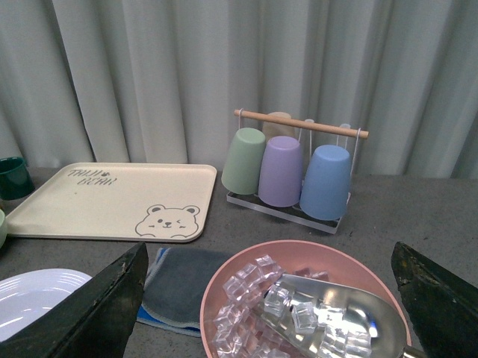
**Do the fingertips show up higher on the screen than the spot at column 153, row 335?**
Yes.

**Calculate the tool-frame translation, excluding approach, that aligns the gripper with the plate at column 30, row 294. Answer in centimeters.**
Go 29.5 centimeters left and 26.6 centimeters down.

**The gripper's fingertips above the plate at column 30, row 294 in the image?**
Yes.

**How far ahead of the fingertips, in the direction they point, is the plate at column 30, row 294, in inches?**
Roughly 7.7 inches.

